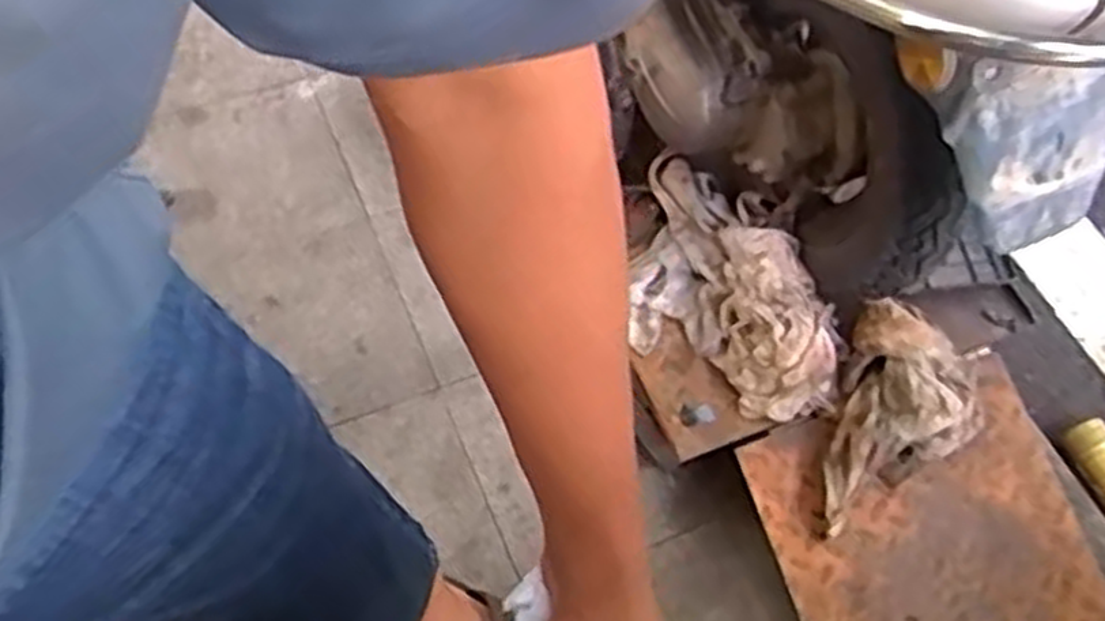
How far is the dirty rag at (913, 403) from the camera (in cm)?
115.7
